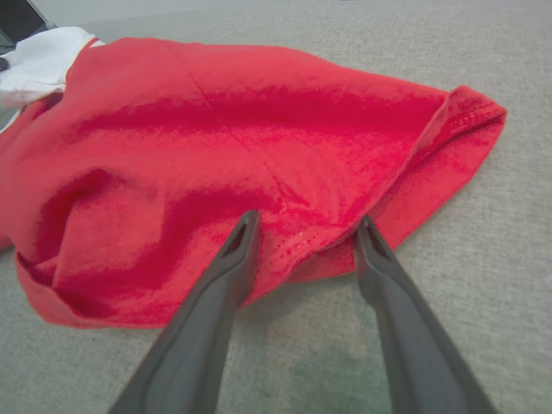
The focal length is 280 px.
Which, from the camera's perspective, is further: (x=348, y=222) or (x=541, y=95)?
(x=541, y=95)

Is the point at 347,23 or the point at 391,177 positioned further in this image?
the point at 347,23

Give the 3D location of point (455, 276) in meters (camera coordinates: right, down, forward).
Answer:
(0.069, 0.027, 0.100)

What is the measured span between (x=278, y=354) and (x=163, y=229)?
0.212 feet

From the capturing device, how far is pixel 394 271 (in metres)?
0.07

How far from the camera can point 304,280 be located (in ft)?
0.36

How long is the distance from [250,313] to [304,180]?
59 mm

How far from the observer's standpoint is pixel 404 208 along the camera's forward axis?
115 millimetres

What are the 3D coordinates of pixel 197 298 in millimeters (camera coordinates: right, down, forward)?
(-20, 23, 73)

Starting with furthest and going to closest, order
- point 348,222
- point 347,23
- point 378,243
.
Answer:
point 347,23
point 348,222
point 378,243

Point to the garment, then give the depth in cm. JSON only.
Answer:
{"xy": [231, 126], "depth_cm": 12.8}

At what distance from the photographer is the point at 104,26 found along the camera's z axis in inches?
14.76

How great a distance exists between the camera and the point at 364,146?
0.13 metres

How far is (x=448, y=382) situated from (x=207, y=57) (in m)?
0.14

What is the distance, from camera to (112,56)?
0.487ft

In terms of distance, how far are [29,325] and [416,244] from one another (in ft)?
0.61

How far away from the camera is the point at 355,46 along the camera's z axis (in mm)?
199

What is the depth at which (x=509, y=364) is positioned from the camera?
0.271 feet
